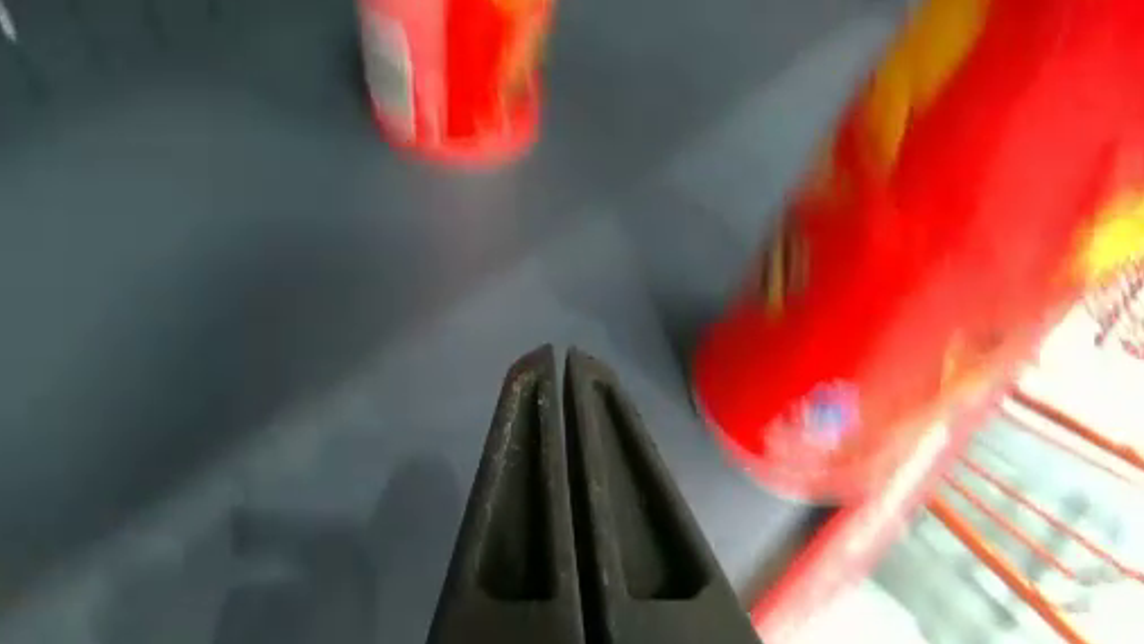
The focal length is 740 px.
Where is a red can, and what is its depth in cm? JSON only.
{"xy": [448, 46], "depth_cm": 23.1}
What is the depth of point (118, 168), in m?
0.255
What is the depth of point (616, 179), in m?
0.272
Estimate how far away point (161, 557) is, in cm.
19.2
